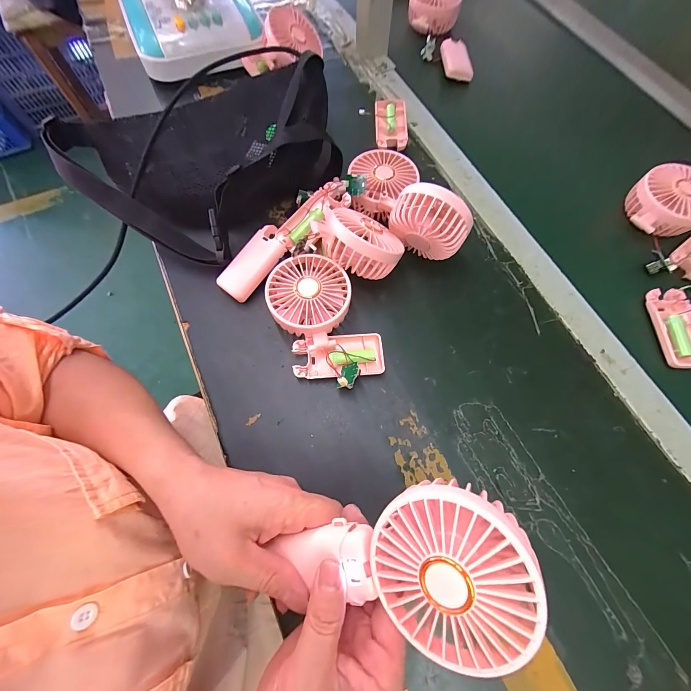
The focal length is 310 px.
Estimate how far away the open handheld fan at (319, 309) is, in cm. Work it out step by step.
Opposite edges: (297, 255), (350, 388)
True size ≈ 15.2 cm
Size in the image = √((350 - 297)² + (388 - 255)²) = 143 px
Distance from the camera = focal length · true size / size in the image = 310 · 15.2 / 143 = 33.0 cm
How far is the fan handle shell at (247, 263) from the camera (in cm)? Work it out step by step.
Opposite edges: (278, 230), (226, 292)
True size ≈ 9.3 cm
Size in the image = √((278 - 226)² + (292 - 230)²) = 81 px
Distance from the camera = focal length · true size / size in the image = 310 · 9.3 / 81 = 35.6 cm
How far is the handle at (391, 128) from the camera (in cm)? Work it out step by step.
Opposite edges: (396, 99), (398, 151)
True size ≈ 7.6 cm
Size in the image = √((398 - 396)² + (151 - 99)²) = 52 px
Distance from the camera = focal length · true size / size in the image = 310 · 7.6 / 52 = 45.3 cm
